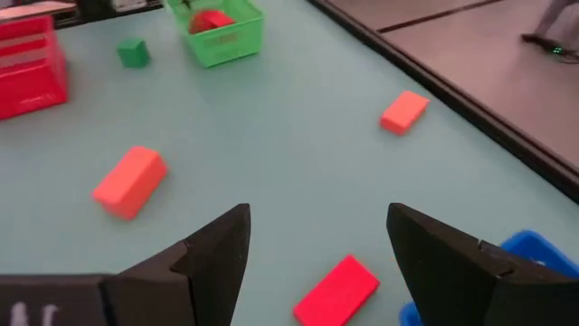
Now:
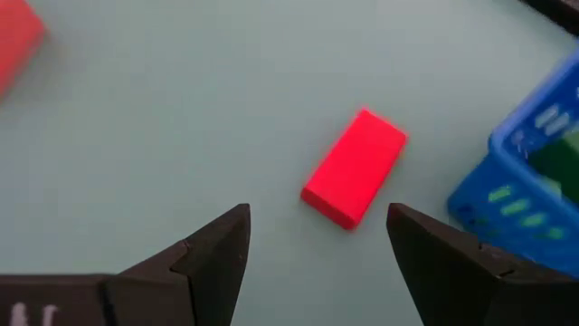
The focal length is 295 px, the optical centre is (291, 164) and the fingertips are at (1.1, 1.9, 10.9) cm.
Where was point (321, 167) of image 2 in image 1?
[310, 294]
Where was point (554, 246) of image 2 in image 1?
out of view
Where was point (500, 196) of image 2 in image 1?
out of view
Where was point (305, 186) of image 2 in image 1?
[294, 308]
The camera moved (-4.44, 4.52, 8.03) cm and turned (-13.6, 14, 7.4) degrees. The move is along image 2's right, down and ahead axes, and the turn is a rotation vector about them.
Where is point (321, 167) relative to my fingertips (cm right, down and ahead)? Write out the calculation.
Same point in image 1: (310, 294)
Lens distortion: small
Without the rotation = (310, 294) rotated by (13.6, -14, -7.4) degrees = (250, 219)
Shift in x = 250 − 321 = -71 px
Pixels from centre = 250 − 291 = -41 px
Depth = (focal length × move right − pixels from centre × move ahead) / shift = (295 × (-4.44) − (-41) × 8.03) / (-71) = (-1309.8 − (-329.23)) / (-71) = -980.57 / (-71) = 13.8 cm
Right of the camera = (x − centre x) × depth / focal length = (321 − 291) × 13.8 / 295 = 1.4 cm
Down from the camera = (y − centre y) × depth / focal length = (167 − 164) × 13.8 / 295 = 0.1 cm
Offset = (right, down, depth) − fingertips = (1.4, 0.1, 13.8) − (1.1, 1.9, 10.9) = (0.3, -1.8, 2.9) cm
If I closed now, would that point be between the fingertips? no
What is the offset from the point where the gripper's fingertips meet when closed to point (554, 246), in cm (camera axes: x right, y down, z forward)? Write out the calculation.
Same point in image 1: out of view, so can't triangulate
Depth by eye ≈ 10.5 cm
Right of the camera ≈ 9.5 cm
Down from the camera ≈ 3.0 cm
Offset = (right, down, depth) − fingertips = (9.5, 3.0, 10.5) − (1.1, 1.9, 10.9) = (8.4, 1.1, -0.4) cm
If I closed now, would that point be between the fingertips? no
